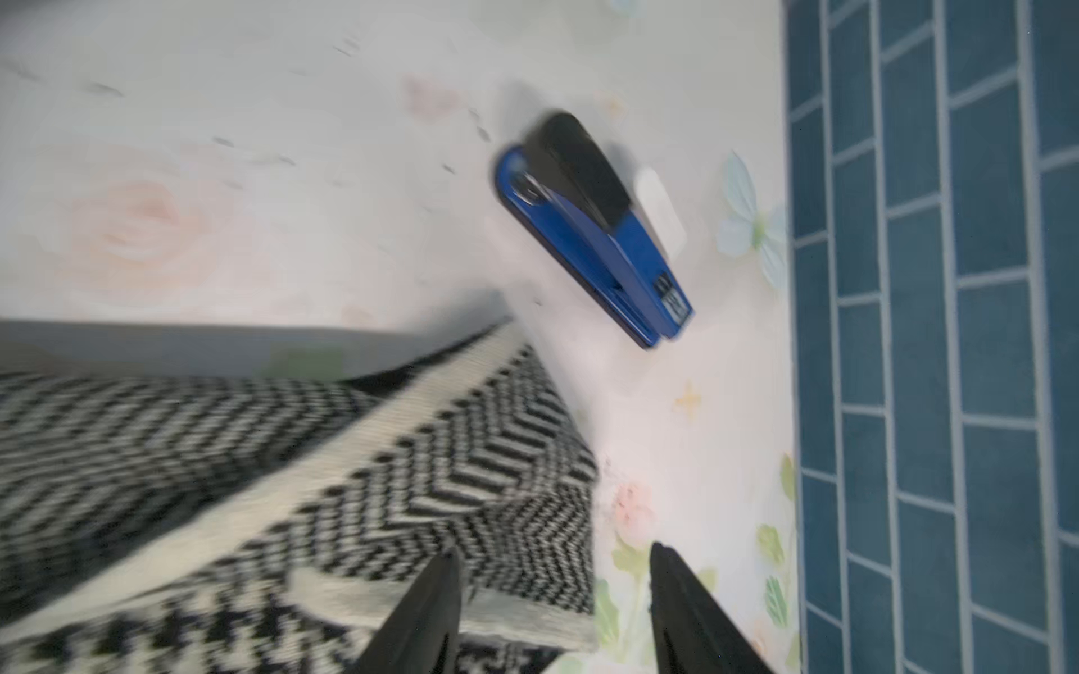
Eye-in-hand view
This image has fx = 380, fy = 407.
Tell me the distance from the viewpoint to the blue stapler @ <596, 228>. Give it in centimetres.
Relative to the camera, the blue stapler @ <596, 228> sits at a depth of 20.9 cm.
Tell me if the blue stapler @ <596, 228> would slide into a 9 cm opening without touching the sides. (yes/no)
Yes.
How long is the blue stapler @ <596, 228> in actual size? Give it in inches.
The estimated length of the blue stapler @ <596, 228> is 5.6 in.
